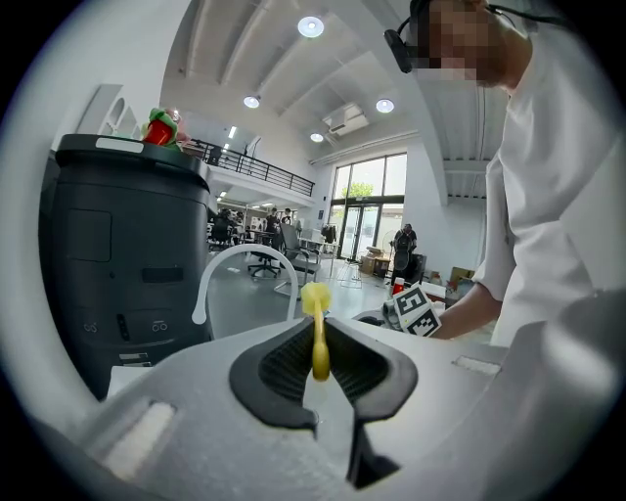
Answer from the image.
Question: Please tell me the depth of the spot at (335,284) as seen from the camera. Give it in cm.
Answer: about 289 cm

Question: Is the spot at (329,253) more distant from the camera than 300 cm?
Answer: yep

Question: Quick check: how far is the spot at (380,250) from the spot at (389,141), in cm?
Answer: about 350 cm

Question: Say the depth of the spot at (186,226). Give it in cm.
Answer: about 34 cm

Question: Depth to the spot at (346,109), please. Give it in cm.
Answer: about 357 cm

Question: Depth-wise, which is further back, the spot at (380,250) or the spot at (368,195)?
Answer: the spot at (368,195)

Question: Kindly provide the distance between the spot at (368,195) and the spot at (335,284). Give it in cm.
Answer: about 376 cm

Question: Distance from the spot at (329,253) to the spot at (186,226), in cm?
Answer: about 528 cm

